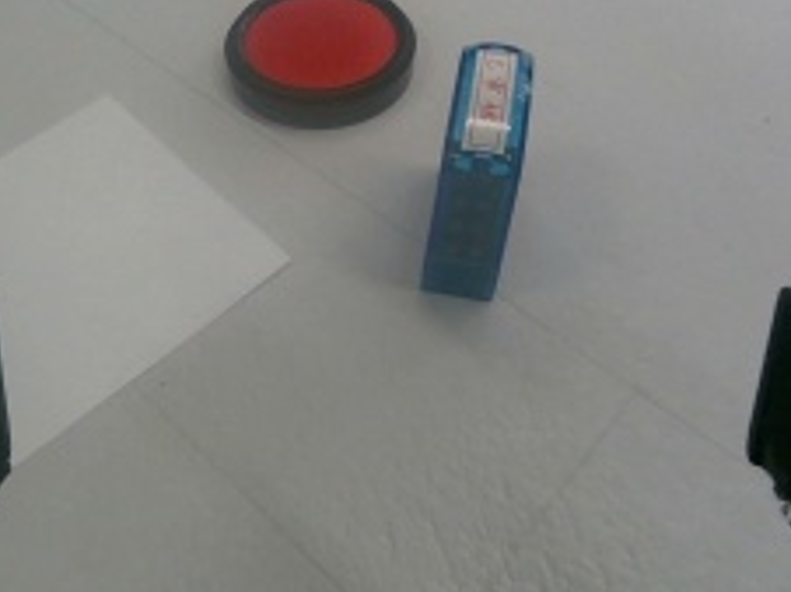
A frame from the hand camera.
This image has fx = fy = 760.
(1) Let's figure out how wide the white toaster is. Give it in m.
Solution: no white toaster in this image
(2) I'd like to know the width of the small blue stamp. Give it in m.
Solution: 0.018
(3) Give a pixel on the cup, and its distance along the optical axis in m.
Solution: no cup in this image
